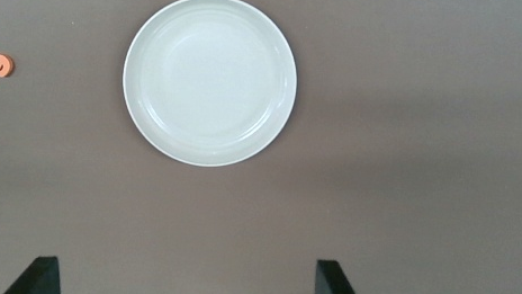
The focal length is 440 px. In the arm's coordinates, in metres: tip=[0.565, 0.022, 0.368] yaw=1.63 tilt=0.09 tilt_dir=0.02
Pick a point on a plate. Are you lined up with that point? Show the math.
Plate: at (210, 74)
Spot straight below the gripper: (208, 99)
Gap right in the picture: about 0.003 m
Gap up in the picture: about 0.030 m
Picture right, in the arm's axes = (cos(yaw), sin(yaw)) = (cos(1.63), sin(1.63)) = (-0.059, 0.998)
Picture up, in the arm's axes = (-sin(yaw), cos(yaw)) = (-0.998, -0.059)
Move = gap right * picture right + gap up * picture up = 0.003 * (-0.059, 0.998) + 0.030 * (-0.998, -0.059) = (-0.030, 0.001) m
Target = tip + move = (0.565, 0.022) + (-0.030, 0.001) = (0.535, 0.023) m
Distance to move = sqrt((-0.030)^2 + 0.001^2) = 0.030 m
Lined up (within 0.02 m)? 0.030 >= 0.02, so no
